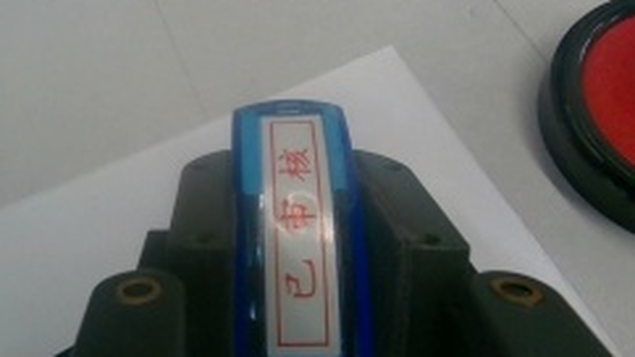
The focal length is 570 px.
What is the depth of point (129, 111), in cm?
16.5
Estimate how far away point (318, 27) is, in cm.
17.0
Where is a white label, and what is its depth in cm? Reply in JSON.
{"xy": [300, 242], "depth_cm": 8.6}
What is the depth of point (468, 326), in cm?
6.9
